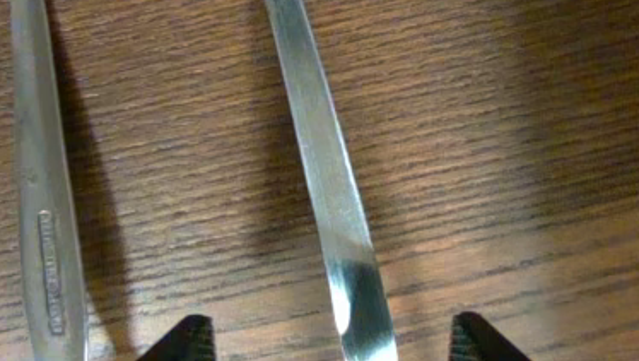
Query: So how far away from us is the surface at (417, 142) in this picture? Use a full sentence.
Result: The surface at (417, 142) appears at a camera distance of 10.3 centimetres.
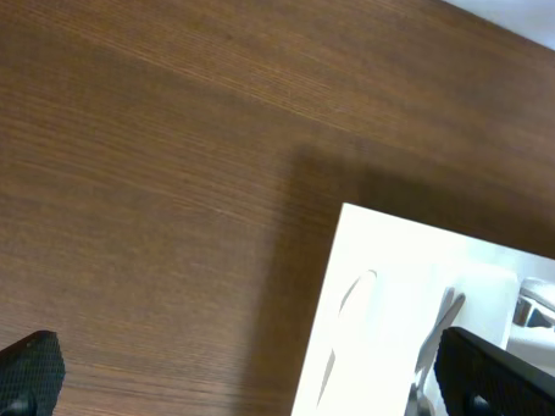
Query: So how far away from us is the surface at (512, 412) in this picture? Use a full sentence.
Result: The surface at (512, 412) appears at a camera distance of 7.2 centimetres.
